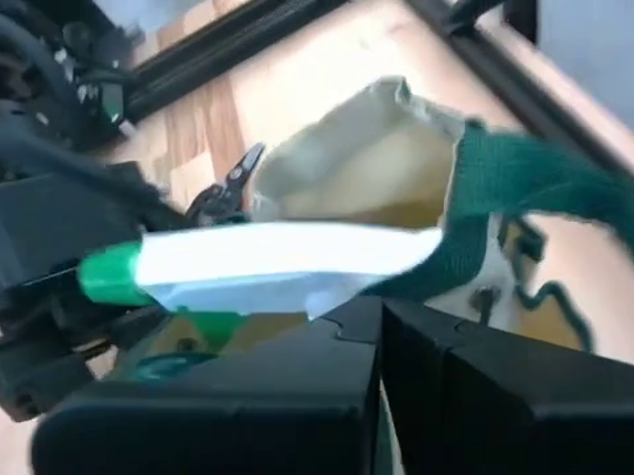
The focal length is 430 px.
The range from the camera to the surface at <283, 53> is 44.0 centimeters.
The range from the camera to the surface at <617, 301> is 20.7 centimeters.
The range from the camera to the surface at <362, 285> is 10.7 centimeters.
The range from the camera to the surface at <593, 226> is 23.1 centimeters.
